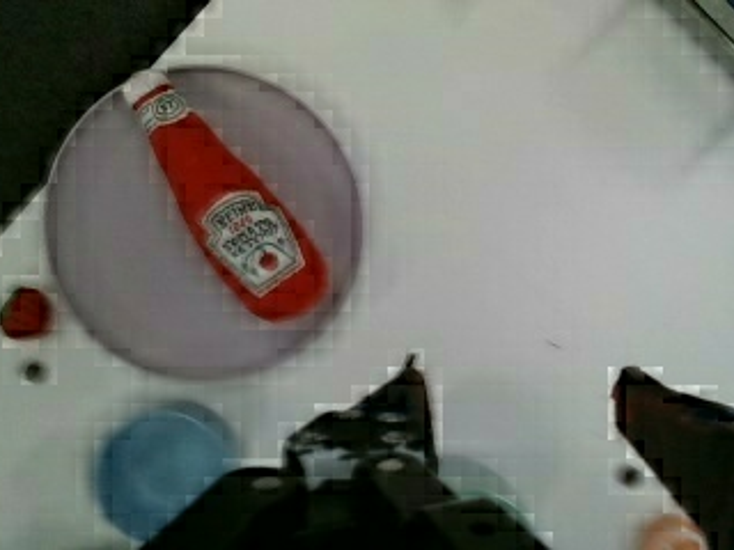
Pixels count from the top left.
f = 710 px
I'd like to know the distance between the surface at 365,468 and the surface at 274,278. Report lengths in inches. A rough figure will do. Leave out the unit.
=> 17
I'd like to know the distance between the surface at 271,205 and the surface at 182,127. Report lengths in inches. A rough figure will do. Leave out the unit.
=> 4
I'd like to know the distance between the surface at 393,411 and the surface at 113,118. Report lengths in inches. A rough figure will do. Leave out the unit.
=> 20
